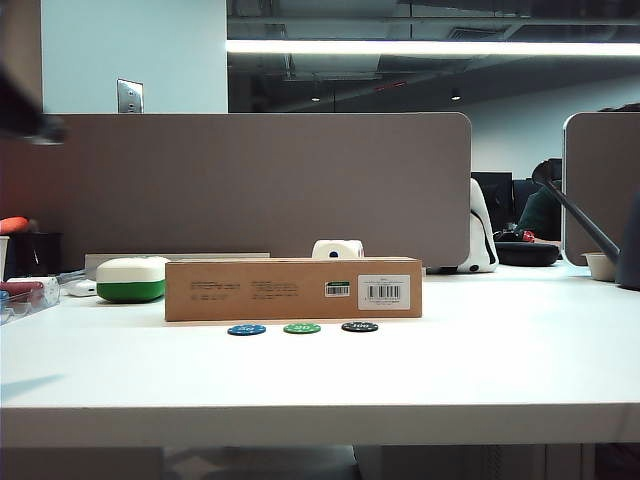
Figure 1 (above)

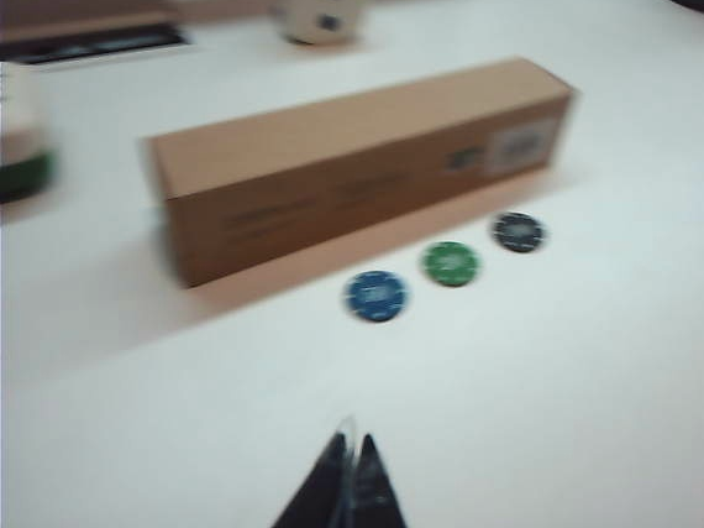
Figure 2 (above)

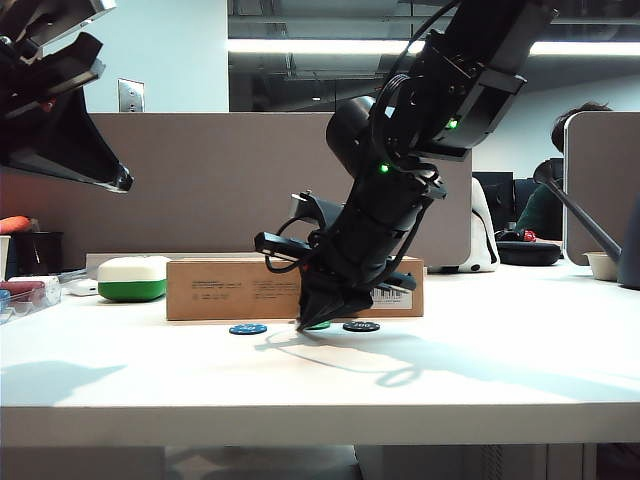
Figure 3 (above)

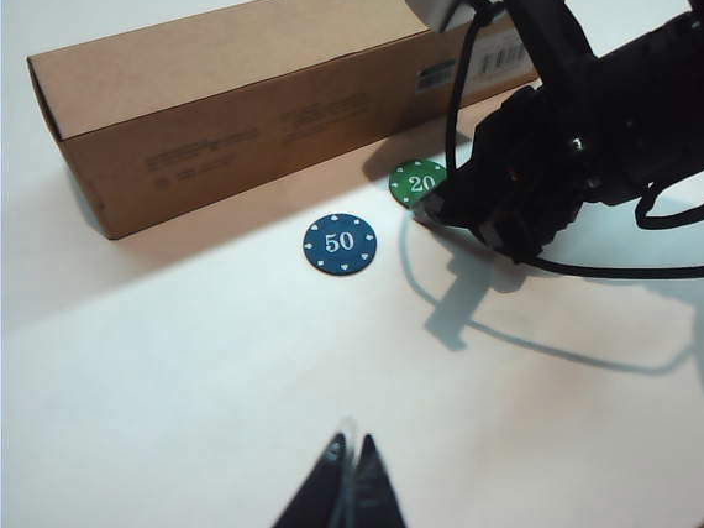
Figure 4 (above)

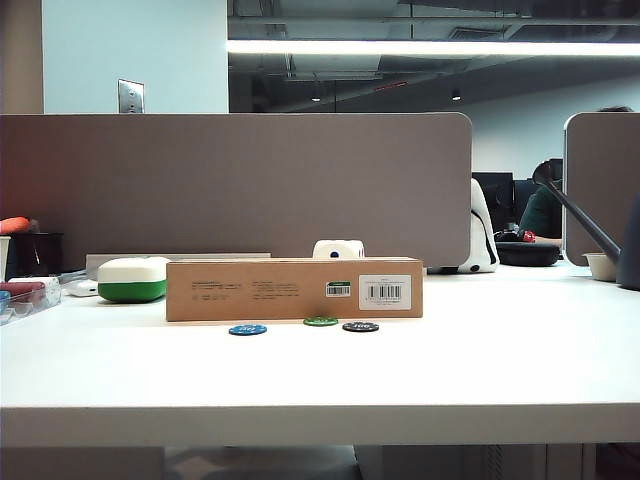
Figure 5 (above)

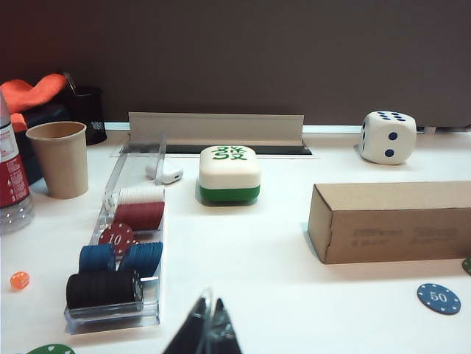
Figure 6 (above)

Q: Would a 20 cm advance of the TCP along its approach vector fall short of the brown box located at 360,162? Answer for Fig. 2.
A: Yes
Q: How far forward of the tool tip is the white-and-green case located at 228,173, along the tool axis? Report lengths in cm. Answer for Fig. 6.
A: Estimated 33.0 cm.
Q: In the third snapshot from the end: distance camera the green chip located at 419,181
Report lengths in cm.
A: 32.4 cm, roughly.
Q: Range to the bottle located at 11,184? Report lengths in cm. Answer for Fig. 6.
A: 38.5 cm.
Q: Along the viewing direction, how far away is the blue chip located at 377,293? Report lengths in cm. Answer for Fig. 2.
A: Maybe 34.2 cm.
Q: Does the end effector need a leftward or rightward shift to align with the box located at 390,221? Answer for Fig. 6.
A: Right, that's it.
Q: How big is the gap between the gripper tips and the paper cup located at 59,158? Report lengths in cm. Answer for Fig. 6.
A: That's about 42.5 cm.
